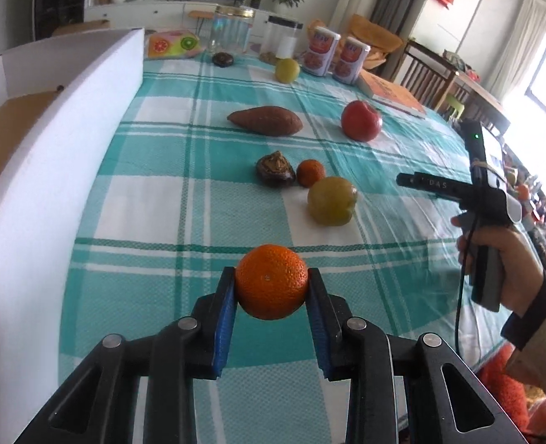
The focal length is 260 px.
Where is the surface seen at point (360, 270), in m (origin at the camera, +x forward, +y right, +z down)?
(0.229, 0.082, 0.046)

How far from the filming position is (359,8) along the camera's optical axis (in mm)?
1853

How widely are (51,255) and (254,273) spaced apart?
0.15 meters

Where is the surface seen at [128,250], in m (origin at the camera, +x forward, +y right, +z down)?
(0.181, -0.115, 0.024)

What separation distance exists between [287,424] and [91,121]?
0.29 metres

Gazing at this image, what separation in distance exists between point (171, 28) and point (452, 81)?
8.772 ft

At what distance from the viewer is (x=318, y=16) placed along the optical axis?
216.5cm

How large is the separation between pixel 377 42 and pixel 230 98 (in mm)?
2266

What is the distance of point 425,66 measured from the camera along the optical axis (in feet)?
5.43

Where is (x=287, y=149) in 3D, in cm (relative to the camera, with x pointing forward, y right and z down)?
(31.3, 1.9, -9.0)

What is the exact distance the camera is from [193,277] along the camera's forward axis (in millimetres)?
186

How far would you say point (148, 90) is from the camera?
12.89 inches

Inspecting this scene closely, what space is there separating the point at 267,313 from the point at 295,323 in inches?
3.56

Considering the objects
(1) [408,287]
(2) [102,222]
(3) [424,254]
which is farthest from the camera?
(3) [424,254]

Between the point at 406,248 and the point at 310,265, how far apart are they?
0.422 feet

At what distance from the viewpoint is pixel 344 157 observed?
0.34m

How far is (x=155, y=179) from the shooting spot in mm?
231

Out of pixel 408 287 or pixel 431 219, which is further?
pixel 431 219

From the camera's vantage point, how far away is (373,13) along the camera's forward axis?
6.216ft

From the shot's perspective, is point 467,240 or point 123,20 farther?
point 123,20

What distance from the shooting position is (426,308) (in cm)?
22.0

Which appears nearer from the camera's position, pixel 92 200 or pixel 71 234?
pixel 71 234

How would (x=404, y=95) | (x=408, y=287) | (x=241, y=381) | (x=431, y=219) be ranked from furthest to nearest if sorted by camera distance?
(x=404, y=95), (x=431, y=219), (x=408, y=287), (x=241, y=381)
